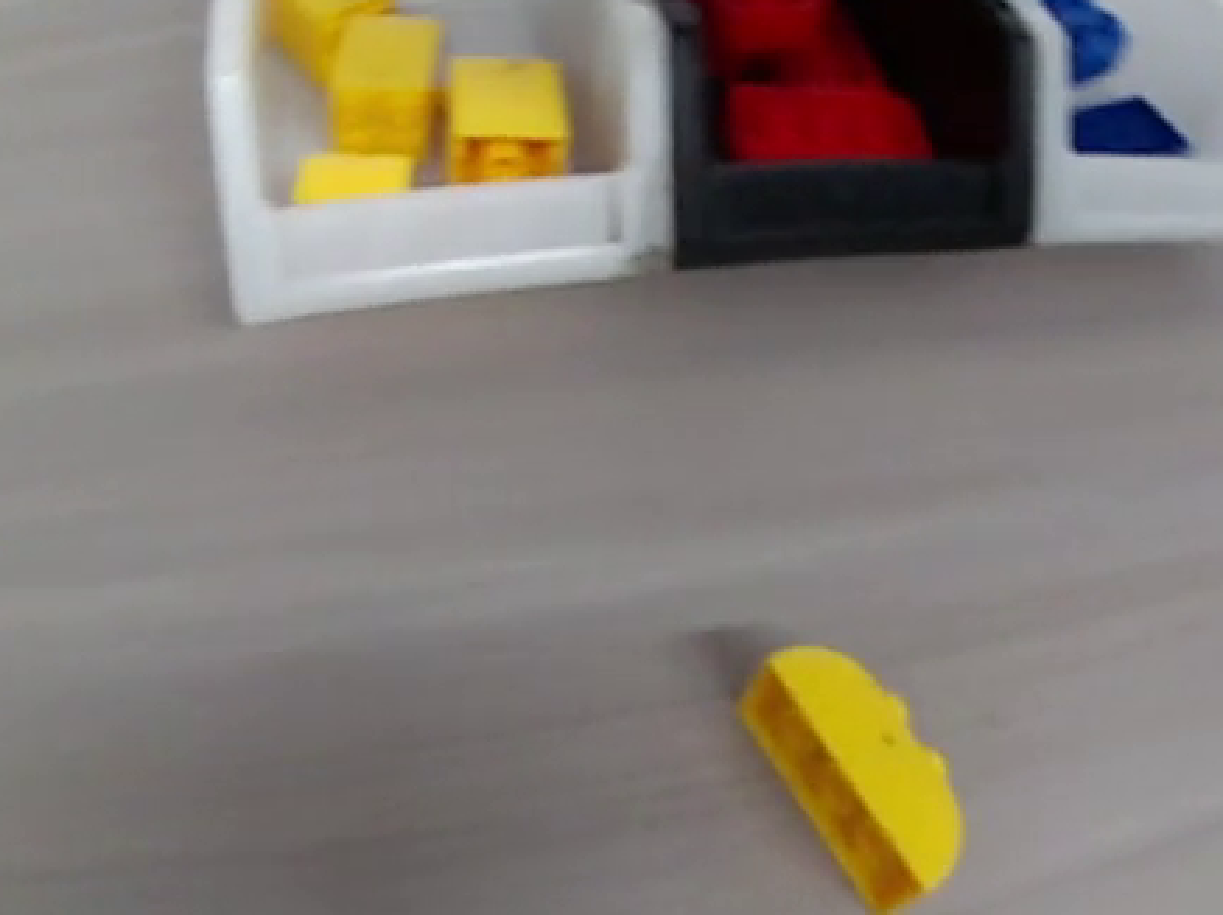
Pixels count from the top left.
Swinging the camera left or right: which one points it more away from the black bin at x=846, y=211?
Left
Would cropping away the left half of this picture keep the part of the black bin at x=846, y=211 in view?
Yes
